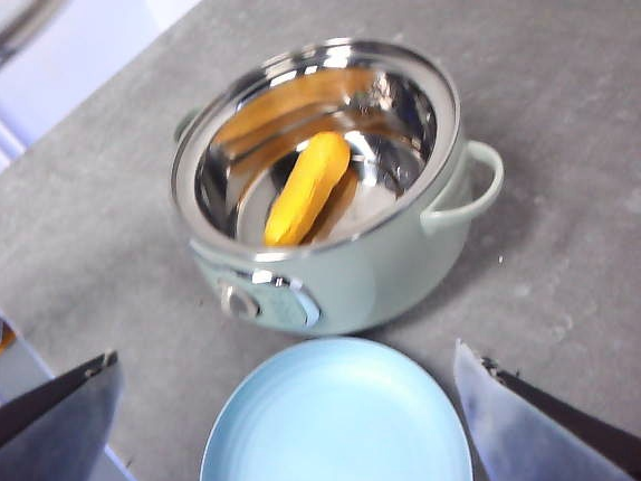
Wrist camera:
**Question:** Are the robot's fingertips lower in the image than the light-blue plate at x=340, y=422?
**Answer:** no

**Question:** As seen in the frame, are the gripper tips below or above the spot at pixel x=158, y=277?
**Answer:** below

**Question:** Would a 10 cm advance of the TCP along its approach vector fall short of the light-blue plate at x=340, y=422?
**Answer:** yes

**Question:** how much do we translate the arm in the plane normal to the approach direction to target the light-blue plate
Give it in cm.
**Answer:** right 3.8 cm, down 18.8 cm

